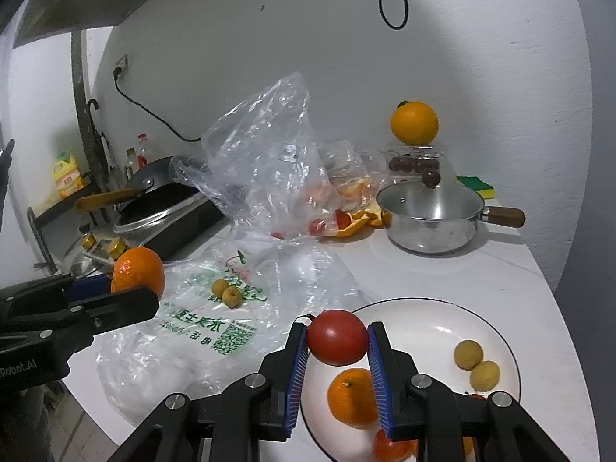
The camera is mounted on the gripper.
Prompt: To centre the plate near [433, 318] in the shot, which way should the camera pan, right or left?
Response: right

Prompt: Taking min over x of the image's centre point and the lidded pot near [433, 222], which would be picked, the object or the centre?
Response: the centre

